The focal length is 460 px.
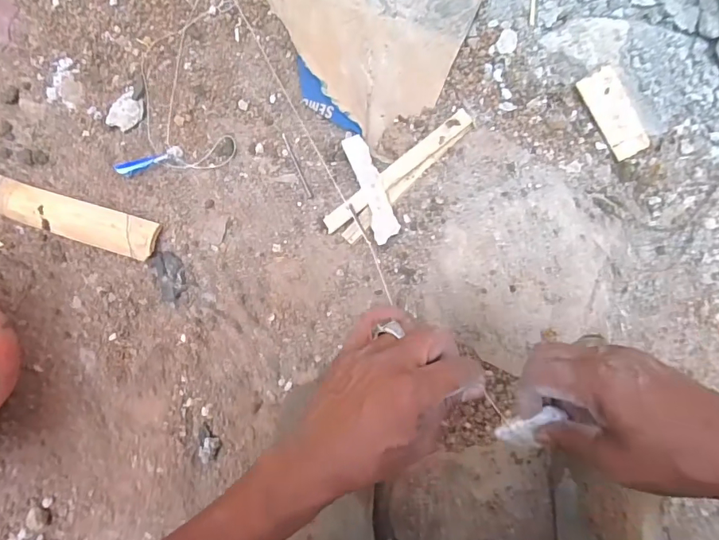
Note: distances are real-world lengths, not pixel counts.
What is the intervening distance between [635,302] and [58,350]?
0.619 m

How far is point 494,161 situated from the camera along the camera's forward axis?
1.503 ft

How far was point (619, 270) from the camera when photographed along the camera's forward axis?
0.477 meters

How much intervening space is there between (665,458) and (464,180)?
11.31 inches

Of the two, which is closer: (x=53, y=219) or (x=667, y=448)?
(x=667, y=448)

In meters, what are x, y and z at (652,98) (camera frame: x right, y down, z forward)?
(0.287, -0.168, 0.460)

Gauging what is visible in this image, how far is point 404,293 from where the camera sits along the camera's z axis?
47.0 centimetres

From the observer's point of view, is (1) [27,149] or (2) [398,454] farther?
(1) [27,149]

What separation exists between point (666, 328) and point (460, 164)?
0.276 m

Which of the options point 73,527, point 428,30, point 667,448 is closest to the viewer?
point 667,448

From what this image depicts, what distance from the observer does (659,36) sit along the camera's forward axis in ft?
1.495

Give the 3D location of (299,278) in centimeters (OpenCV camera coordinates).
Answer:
(-6.2, 0.9, 47.7)

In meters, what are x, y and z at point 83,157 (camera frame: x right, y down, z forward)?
(-0.288, -0.117, 0.479)

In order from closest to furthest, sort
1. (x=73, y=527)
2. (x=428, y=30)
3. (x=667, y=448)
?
(x=667, y=448) < (x=428, y=30) < (x=73, y=527)

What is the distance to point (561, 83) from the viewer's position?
0.457 metres

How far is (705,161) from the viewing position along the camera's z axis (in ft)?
1.567

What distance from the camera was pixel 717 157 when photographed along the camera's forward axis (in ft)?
1.566

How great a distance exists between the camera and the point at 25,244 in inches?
19.42

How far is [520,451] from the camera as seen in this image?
45.8 cm

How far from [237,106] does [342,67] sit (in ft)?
0.378

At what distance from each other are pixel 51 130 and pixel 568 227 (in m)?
0.533

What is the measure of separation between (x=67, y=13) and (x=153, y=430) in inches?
17.67
